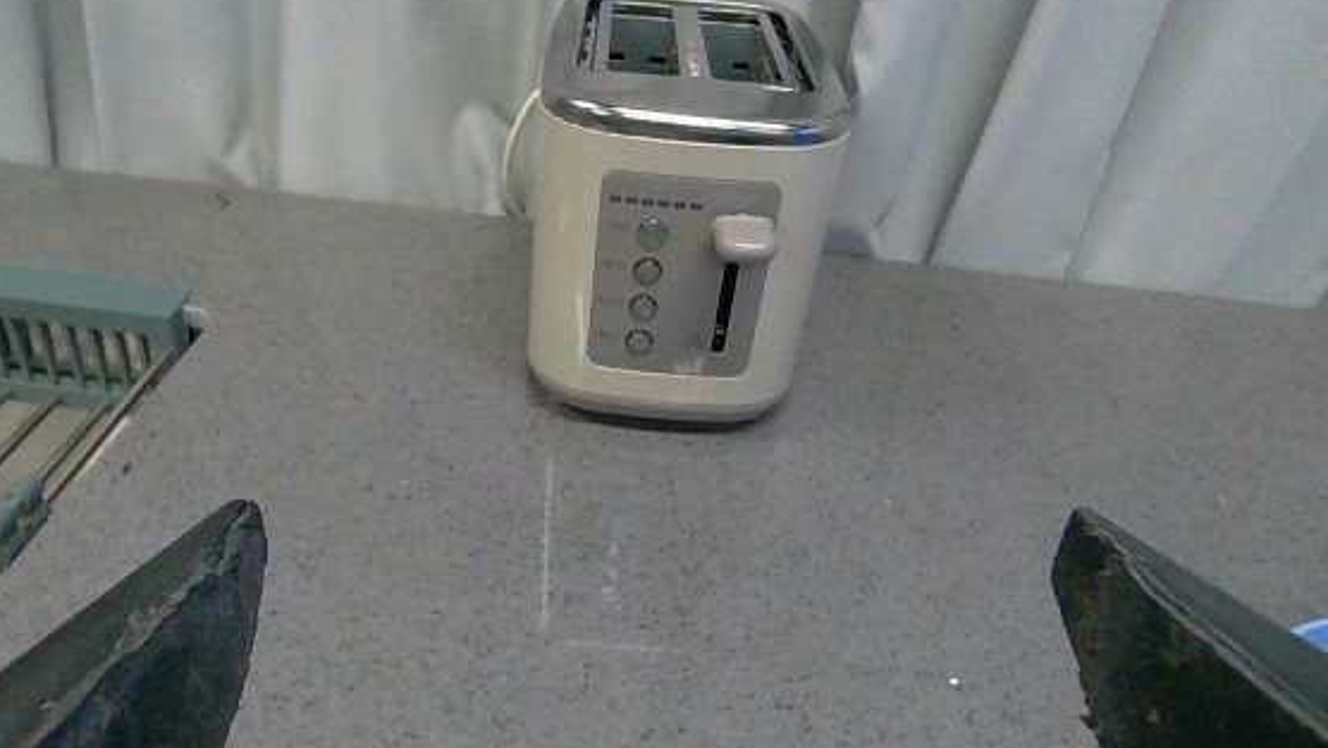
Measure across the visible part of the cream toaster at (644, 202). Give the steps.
Physical size: about 14.6 cm
Endpoints: (530, 194), (828, 217)
Size in pixels = sqrt((828 - 530)^2 + (217 - 194)^2) = 299 px
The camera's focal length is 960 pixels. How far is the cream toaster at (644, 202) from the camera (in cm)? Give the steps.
Distance from the camera = focal length * physical size / size in pixels = 960 * 14.6 / 299 = 46.9 cm
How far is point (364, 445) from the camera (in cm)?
50.6
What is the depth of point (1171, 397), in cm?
59.3
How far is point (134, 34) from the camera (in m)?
0.709
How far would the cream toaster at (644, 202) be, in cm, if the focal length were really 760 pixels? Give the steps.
Distance from the camera = focal length * physical size / size in pixels = 760 * 14.6 / 299 = 37.1 cm
